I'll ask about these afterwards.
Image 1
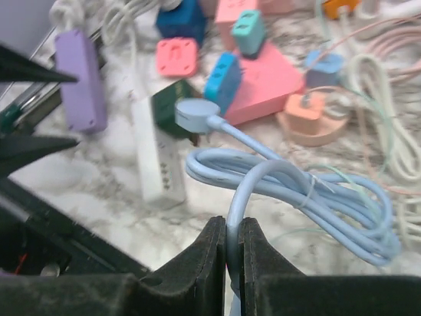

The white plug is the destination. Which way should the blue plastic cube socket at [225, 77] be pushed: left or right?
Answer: left
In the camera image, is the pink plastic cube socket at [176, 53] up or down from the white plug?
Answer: up
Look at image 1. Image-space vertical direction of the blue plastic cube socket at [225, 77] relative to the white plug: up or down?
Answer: up
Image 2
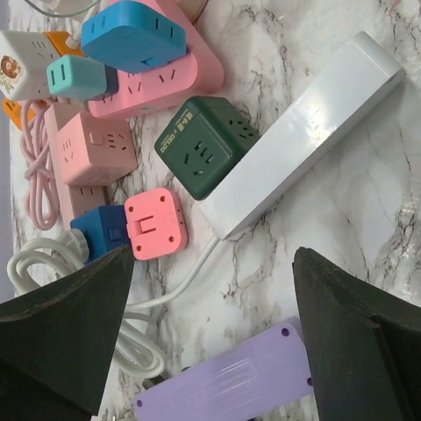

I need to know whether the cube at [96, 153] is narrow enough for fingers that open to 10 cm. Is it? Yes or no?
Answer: Yes.
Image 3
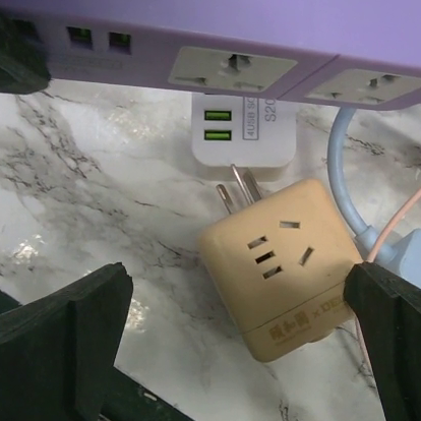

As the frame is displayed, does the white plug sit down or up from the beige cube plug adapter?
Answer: up
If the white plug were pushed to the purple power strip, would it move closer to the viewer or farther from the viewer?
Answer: closer
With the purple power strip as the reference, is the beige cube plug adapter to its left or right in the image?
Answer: right
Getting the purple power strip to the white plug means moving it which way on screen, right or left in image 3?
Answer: right
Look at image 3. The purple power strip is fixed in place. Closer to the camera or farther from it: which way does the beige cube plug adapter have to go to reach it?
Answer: closer
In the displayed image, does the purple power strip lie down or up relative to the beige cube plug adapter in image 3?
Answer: up
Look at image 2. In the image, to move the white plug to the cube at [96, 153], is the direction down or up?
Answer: down
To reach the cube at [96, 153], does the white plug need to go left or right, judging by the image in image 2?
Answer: left
